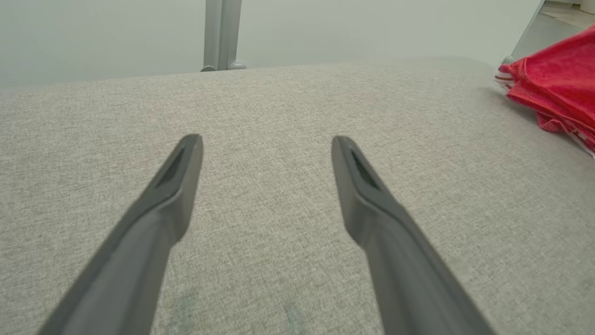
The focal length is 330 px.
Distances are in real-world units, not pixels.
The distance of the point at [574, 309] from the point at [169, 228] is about 0.22 meters.
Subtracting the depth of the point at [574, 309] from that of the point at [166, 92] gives 0.08 meters.
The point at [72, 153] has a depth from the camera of 0.19 meters.
